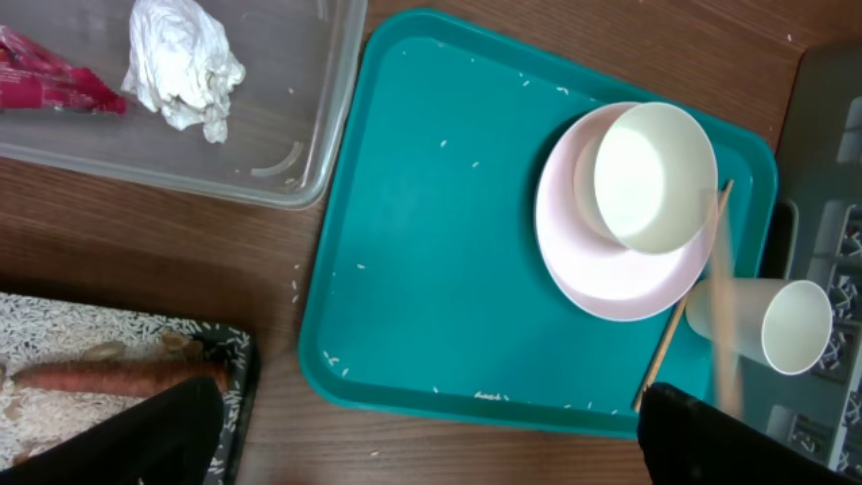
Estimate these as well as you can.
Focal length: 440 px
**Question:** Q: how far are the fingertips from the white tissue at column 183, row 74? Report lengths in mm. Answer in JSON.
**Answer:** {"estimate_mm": 255}

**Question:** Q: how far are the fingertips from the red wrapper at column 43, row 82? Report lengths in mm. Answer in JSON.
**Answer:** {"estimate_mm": 296}

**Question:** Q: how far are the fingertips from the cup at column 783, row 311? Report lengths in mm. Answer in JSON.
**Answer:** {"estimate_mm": 404}

